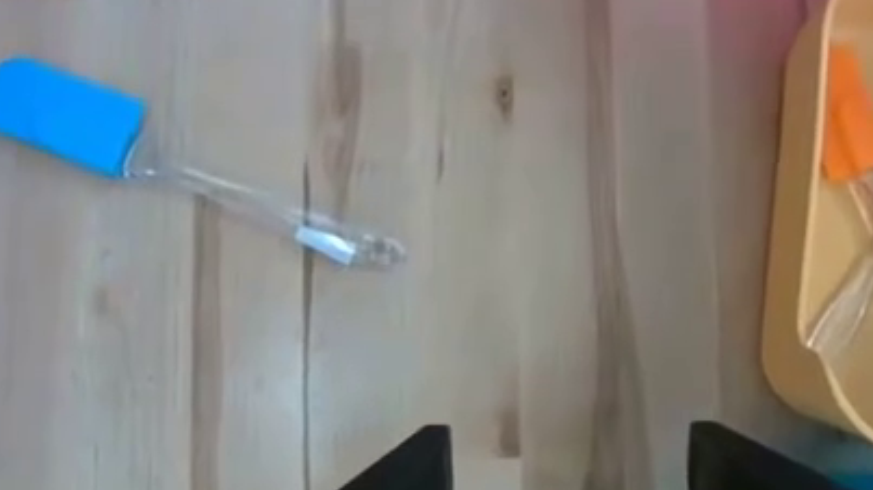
Q1. In the photo, is the orange spatula at (850, 139) right or left of the blue spatula at (61, 115)?
A1. right

Q2. i'm wondering: would 20 in forward take the fingertips past the orange spatula at (850, 139)?
A2. Yes.

Q3. Which vertical direction, in this photo, should the gripper move to put distance between itself and the orange spatula at (850, 139)?
A3. down

Q4. Moving forward 10 in, would the gripper's fingertips go farther than the blue spatula at (61, 115)?
A4. Yes.

Q5. What's the vertical direction in the image for the gripper to retreat from the blue spatula at (61, 115)?
A5. down

